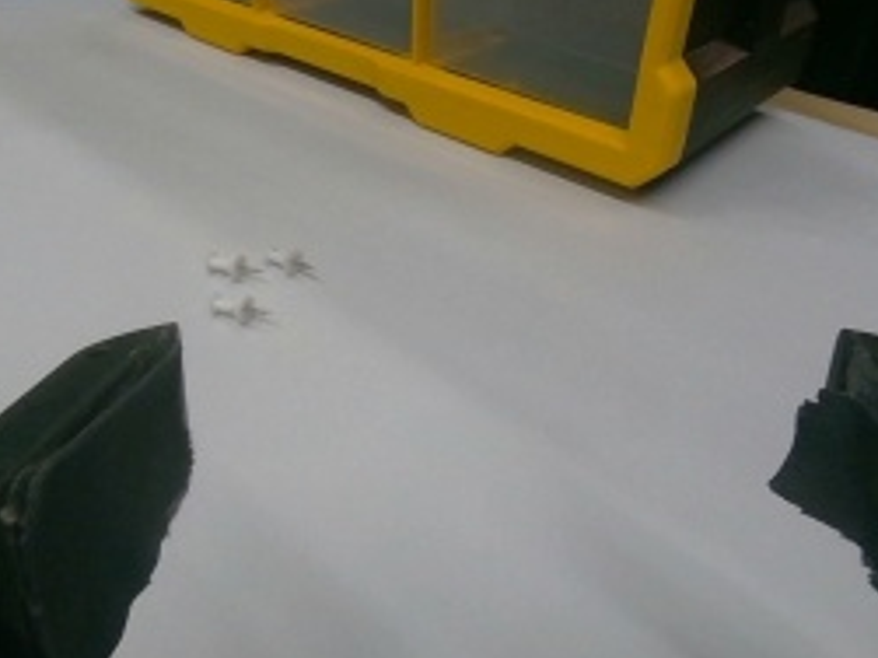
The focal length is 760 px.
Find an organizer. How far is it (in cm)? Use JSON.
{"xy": [575, 36], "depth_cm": 30.6}
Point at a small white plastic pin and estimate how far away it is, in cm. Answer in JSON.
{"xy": [285, 260], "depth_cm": 27.3}
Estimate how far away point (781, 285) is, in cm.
26.8
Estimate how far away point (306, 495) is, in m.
0.19
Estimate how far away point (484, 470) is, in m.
0.20
